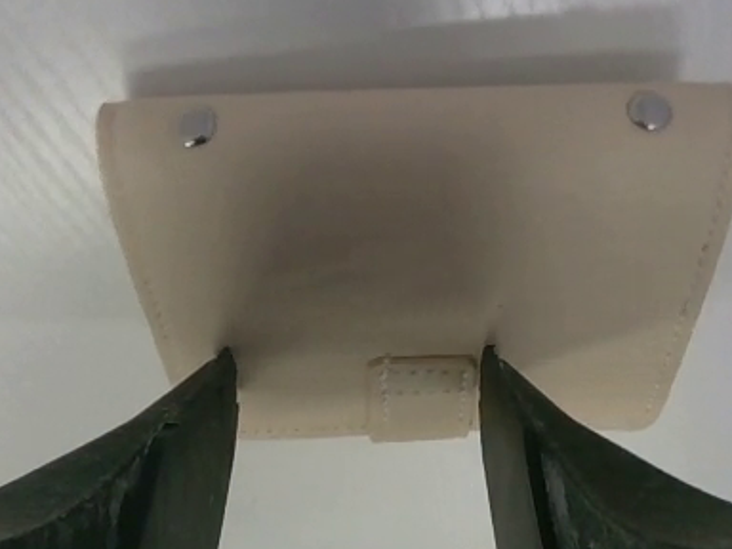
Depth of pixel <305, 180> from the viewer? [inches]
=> I'd say 5.0in.
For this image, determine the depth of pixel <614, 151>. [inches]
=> 5.0in or so.
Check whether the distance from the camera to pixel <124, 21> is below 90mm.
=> No.
